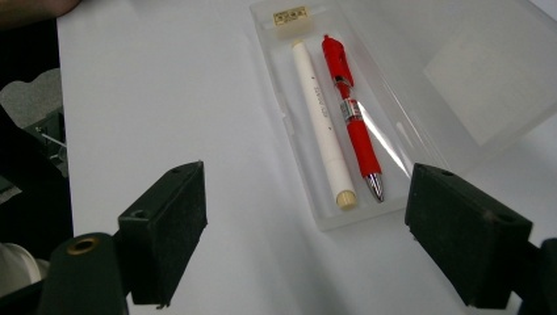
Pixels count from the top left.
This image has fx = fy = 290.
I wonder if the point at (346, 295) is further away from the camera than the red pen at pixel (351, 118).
No
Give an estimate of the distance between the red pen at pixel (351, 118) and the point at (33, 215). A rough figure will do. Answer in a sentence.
The Euclidean distance from the red pen at pixel (351, 118) to the point at (33, 215) measures 0.37 metres.
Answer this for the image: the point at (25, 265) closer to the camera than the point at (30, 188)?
Yes
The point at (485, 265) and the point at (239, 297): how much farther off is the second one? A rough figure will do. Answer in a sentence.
The extra depth of the point at (239, 297) over the point at (485, 265) is 0.09 metres.
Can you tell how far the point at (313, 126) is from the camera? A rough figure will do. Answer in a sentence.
The point at (313, 126) has a depth from the camera of 0.19 metres.
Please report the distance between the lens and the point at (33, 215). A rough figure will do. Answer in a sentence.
From where the picture was taken, the point at (33, 215) is about 0.33 metres away.
